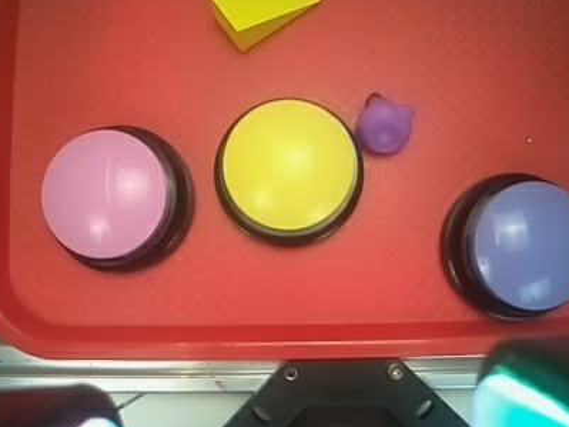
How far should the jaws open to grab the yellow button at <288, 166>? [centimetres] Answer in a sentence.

From the image, the width of the yellow button at <288, 166> is estimated at 7.7 cm.

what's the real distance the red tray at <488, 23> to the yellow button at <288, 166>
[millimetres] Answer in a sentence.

The actual distance between the red tray at <488, 23> and the yellow button at <288, 166> is close to 165 mm.

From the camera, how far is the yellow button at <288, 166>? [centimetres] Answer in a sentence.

The z-distance from the camera to the yellow button at <288, 166> is 24.9 cm.

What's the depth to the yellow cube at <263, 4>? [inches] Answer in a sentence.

The depth of the yellow cube at <263, 4> is 10.8 in.

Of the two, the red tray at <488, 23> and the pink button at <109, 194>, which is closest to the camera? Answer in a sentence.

Out of the red tray at <488, 23> and the pink button at <109, 194>, closest to the camera is the pink button.

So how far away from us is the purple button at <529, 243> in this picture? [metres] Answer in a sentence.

From the viewpoint of this photo, the purple button at <529, 243> is 0.250 m away.

